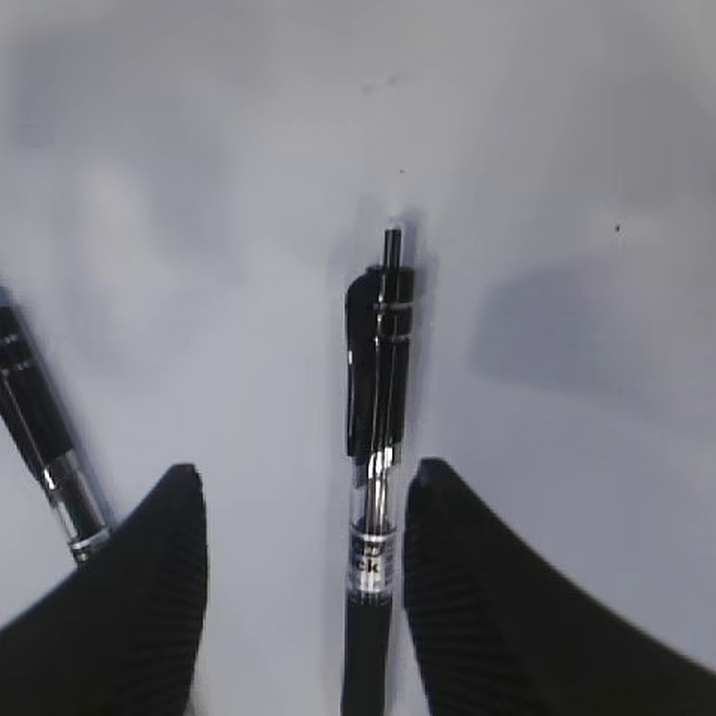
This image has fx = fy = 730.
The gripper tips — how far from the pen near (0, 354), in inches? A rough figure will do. 4 inches
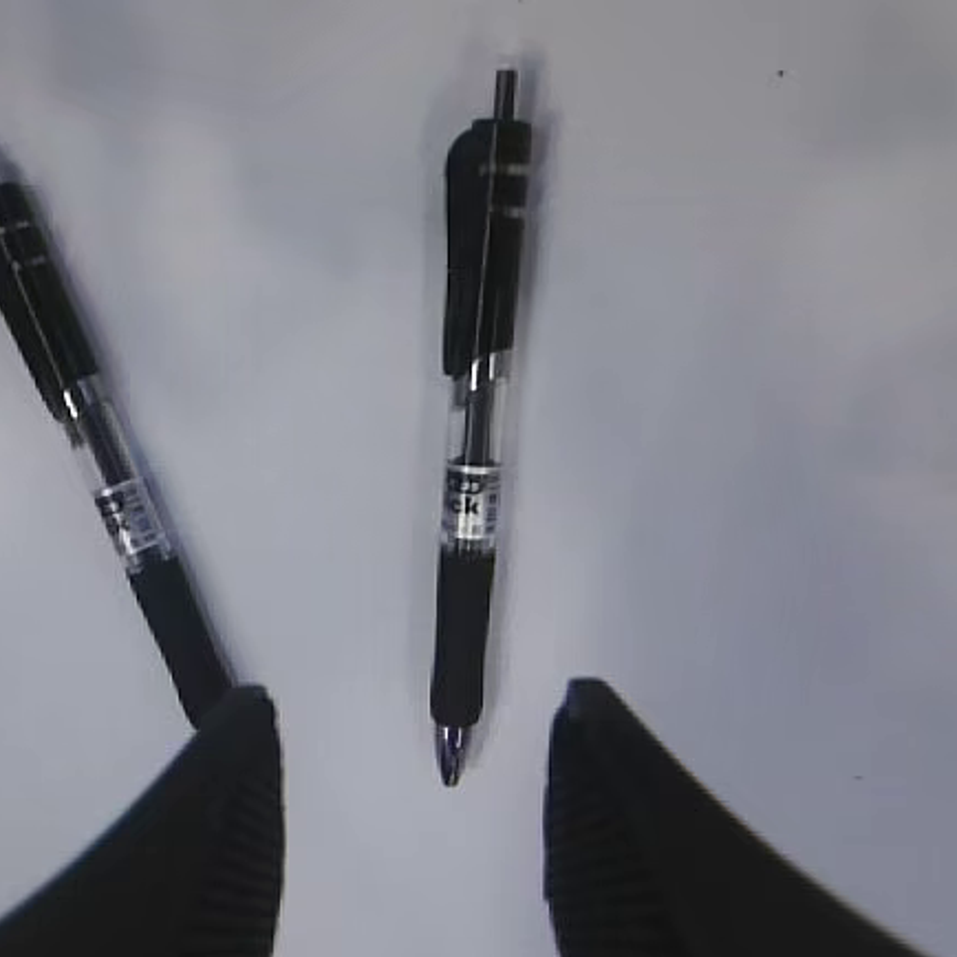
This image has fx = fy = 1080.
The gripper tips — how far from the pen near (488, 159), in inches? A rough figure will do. 5 inches
